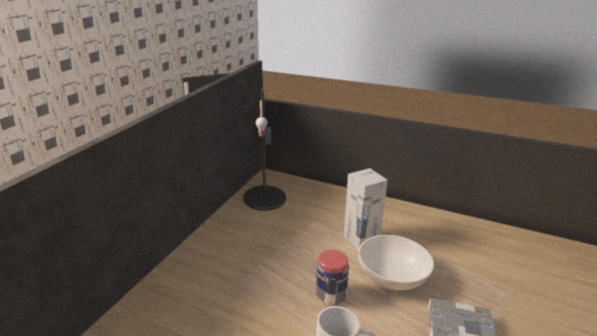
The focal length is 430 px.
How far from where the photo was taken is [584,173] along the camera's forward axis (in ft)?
4.014

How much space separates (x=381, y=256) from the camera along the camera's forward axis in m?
1.175

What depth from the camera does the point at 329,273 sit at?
3.269 ft

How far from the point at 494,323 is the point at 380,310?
0.241m

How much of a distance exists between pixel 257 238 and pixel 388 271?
0.362m

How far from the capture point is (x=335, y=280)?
0.999m

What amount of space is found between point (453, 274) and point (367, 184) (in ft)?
1.017

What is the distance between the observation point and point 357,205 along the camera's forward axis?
3.828 ft

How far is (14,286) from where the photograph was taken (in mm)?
737

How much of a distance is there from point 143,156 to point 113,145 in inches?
4.06

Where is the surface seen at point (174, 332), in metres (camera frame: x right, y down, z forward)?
(-0.271, 0.360, 0.942)

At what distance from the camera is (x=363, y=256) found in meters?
1.141

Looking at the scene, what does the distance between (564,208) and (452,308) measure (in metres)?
0.515

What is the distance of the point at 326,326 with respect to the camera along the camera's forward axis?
0.914m

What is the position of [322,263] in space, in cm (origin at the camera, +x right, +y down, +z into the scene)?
(5.1, 21.5, 99.9)

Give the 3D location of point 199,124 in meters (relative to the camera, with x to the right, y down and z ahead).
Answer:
(-0.275, -0.119, 1.169)

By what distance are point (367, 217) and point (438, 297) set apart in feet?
0.808

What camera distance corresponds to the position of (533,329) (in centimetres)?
100.5
